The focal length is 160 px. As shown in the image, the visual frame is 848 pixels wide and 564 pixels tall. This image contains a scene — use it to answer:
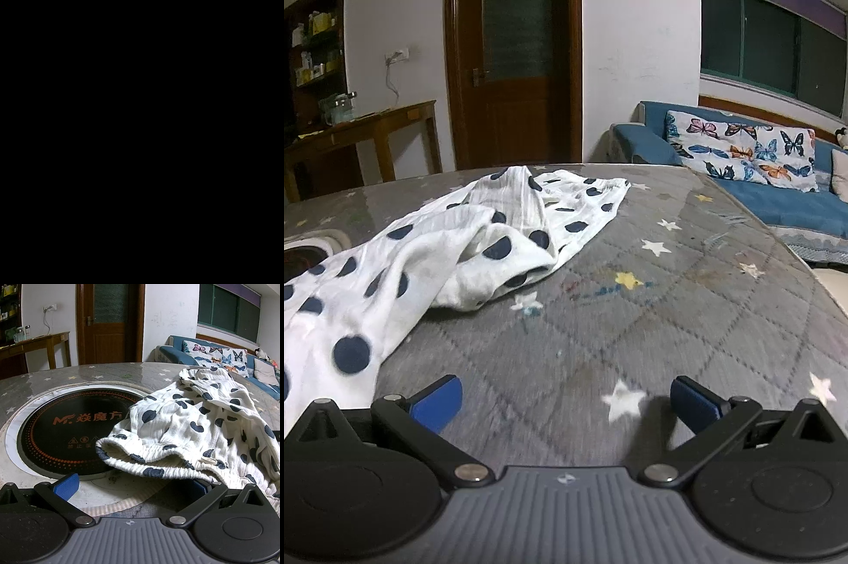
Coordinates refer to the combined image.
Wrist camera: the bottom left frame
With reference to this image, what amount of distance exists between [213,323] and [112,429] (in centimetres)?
335.2

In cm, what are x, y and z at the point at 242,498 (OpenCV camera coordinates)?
(5.7, 3.9, 6.7)

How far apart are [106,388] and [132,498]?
26.2 centimetres

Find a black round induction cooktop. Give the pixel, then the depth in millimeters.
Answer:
[69,432], 214 millimeters

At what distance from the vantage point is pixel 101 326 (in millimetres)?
1951

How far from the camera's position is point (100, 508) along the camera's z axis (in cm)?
12.5

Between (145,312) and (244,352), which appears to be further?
(244,352)

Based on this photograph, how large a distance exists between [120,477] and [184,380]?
0.875 ft

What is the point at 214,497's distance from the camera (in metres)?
0.075

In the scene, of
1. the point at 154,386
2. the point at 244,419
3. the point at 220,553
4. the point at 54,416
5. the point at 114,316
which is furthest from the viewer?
the point at 114,316

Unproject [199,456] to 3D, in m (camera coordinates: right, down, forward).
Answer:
(0.067, 0.035, 0.167)

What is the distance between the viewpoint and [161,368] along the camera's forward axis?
49.5cm

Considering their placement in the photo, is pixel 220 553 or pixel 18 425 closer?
pixel 220 553

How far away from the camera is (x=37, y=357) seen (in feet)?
5.909

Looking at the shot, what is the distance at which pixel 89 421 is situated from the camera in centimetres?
24.0

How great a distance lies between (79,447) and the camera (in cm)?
19.1

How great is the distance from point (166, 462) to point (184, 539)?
0.113 m

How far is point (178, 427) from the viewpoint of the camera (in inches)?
7.68
